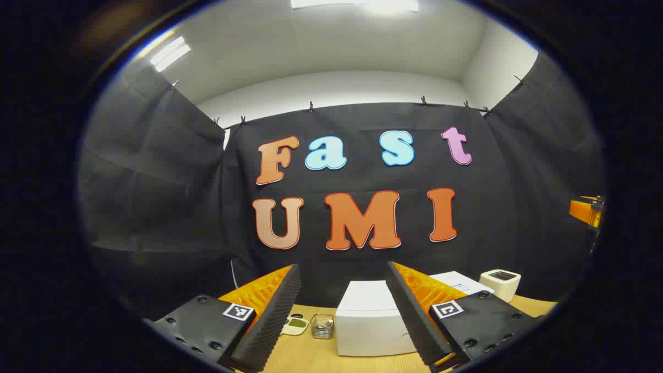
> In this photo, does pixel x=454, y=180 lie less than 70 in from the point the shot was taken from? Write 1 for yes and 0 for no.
1
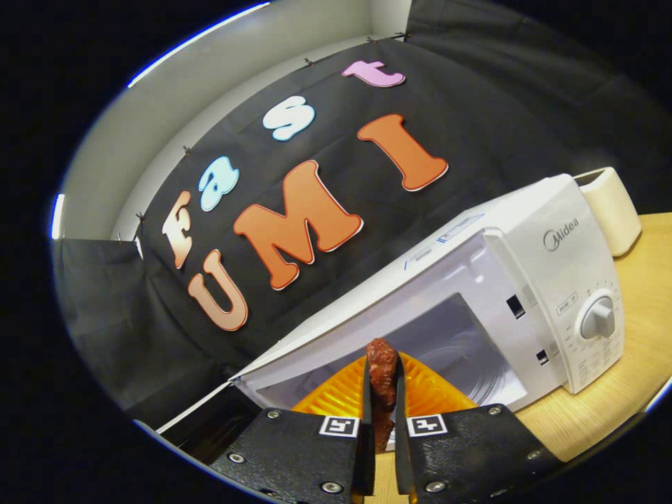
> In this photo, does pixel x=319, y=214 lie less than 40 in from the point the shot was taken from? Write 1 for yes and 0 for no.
1
